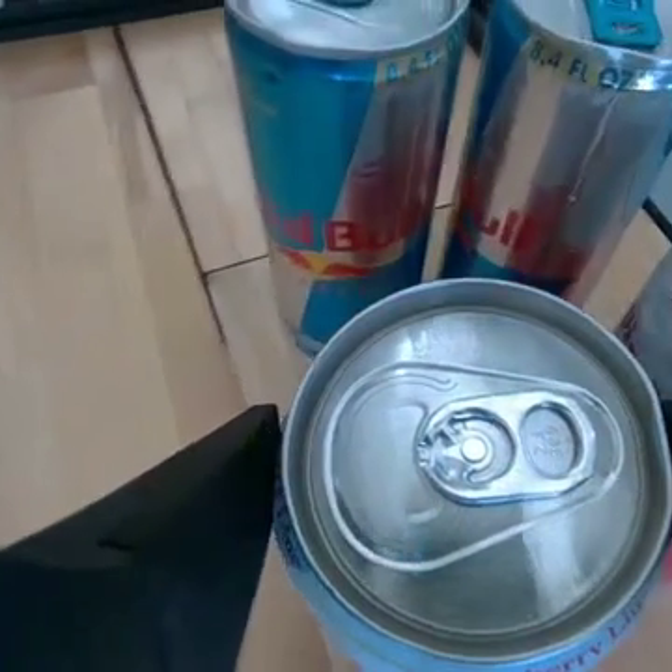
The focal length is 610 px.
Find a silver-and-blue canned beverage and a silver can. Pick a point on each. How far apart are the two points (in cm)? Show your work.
Silver-and-blue canned beverage: at (475, 493), depth ~ 7.9 cm
Silver can: at (587, 101), depth ~ 13.0 cm
Offset across the image ~ 7.7 cm
Depth offset = 13.0 - 7.9 = 5.1 cm
Straight-line distance = sqrt(offset across the image**2 + depth offset**2) = sqrt(7.7**2 + 5.1**2) = 9.2 cm
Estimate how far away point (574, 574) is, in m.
0.077
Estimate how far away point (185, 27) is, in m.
0.399
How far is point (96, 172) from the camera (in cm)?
32.6
